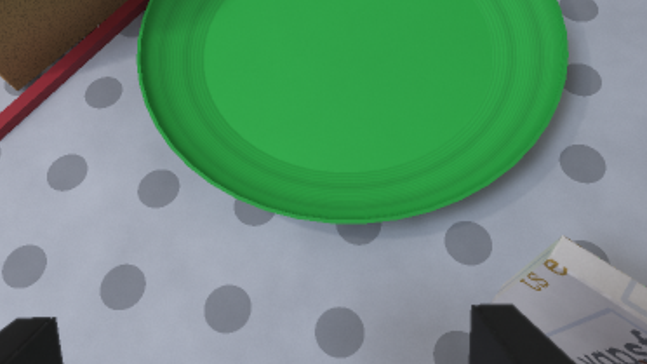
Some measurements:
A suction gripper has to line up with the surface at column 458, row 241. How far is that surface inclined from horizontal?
0°
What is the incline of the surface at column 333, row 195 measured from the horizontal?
21°
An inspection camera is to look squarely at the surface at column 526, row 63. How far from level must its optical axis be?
69°
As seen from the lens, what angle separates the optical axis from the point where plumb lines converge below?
25°
